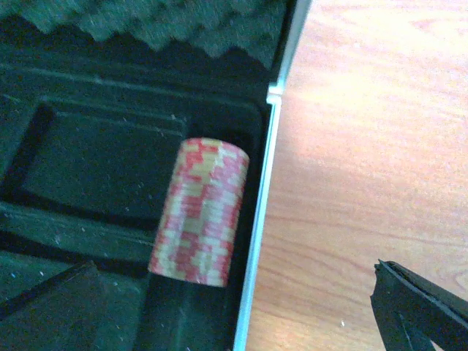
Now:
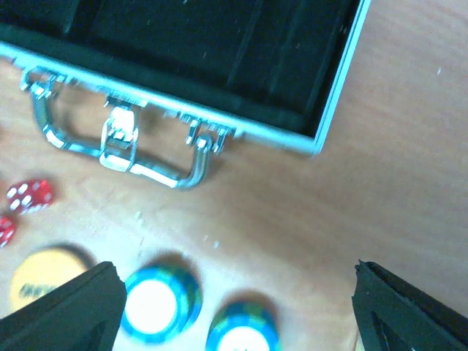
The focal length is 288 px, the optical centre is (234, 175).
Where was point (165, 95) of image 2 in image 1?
out of view
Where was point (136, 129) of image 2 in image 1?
out of view
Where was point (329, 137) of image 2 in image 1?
out of view
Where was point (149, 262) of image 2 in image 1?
out of view
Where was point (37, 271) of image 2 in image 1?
out of view
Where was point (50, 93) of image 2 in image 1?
out of view
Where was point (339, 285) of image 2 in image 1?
out of view
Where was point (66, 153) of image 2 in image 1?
out of view
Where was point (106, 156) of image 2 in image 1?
out of view
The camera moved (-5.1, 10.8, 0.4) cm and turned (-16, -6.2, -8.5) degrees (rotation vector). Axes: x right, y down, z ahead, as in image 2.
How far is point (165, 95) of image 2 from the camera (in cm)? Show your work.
Same point in image 1: out of view, so can't triangulate
Depth by eye ~ 14.1 cm
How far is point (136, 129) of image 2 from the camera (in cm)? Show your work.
Same point in image 1: out of view, so can't triangulate
Depth by eye ~ 15.6 cm
